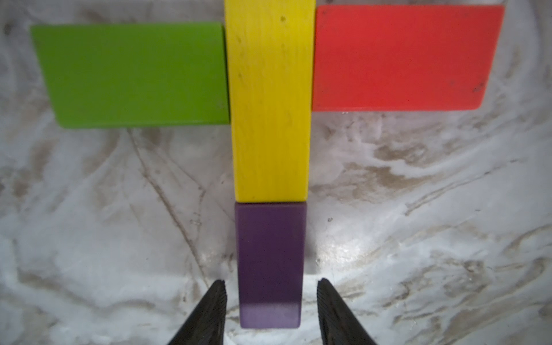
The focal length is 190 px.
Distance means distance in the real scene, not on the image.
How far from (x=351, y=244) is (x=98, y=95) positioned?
120 millimetres

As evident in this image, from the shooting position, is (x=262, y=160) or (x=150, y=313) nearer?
(x=262, y=160)

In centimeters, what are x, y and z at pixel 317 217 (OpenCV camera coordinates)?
(2.2, 1.8, 9.5)

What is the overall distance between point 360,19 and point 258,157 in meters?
0.052

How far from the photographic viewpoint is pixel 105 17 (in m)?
0.072

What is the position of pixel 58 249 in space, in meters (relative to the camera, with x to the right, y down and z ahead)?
(-0.107, 0.033, 0.096)

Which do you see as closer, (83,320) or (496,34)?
(496,34)

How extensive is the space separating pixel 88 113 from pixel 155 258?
6.7 centimetres

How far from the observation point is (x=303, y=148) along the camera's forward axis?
71 mm

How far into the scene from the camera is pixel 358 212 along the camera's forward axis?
9.4 centimetres

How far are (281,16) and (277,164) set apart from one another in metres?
0.044

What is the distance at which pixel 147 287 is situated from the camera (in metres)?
0.103

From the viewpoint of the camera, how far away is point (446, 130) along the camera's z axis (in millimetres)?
85

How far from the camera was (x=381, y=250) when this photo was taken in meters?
0.100

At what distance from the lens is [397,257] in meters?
0.101

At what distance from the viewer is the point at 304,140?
0.070 metres

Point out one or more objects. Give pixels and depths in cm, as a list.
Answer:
- long yellow block [270, 101]: 6.7 cm
- green block [134, 74]: 6.4 cm
- red block [400, 56]: 6.4 cm
- purple block [270, 263]: 8.4 cm
